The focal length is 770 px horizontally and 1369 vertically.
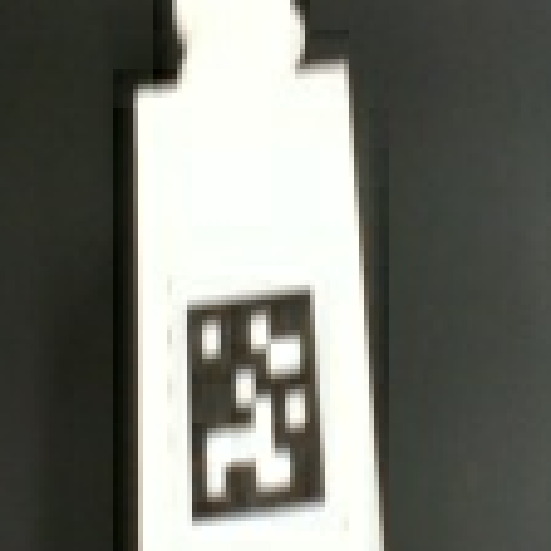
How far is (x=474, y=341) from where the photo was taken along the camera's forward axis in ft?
0.546

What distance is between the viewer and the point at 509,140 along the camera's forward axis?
6.89 inches

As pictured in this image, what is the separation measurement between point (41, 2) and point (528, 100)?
0.369 feet

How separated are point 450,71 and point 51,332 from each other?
3.74 inches

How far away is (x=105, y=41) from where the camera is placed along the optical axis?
0.183 meters

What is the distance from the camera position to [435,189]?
17.3cm

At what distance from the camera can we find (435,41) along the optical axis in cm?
17.9

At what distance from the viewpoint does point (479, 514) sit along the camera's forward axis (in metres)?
0.160

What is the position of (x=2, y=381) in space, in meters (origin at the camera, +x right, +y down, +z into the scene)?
(-0.060, 0.013, 0.169)

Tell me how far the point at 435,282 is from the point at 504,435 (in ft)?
0.077

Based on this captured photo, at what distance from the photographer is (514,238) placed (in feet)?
0.561

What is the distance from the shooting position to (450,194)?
173 mm

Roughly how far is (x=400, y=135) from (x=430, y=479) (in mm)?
44

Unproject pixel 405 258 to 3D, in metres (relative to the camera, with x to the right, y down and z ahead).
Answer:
(0.029, -0.002, 0.170)

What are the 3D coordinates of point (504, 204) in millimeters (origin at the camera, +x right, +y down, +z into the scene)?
(50, -9, 172)

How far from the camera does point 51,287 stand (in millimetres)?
173
